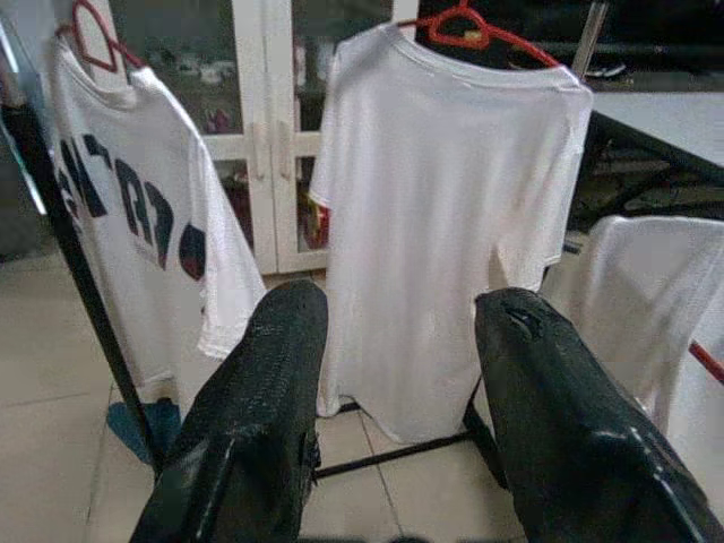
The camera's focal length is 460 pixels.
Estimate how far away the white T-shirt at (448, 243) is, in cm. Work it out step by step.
Physical size ≈ 34.6 cm
Endpoints: (331, 218), (547, 265)
Apparent size = √((547 - 331)² + (265 - 218)²) = 221 px
Distance from the camera = focal length · physical size / apparent size = 460 · 34.6 / 221 = 72.0 cm
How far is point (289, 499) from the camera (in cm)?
6.8
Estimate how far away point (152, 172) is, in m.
0.52
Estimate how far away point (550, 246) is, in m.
0.63
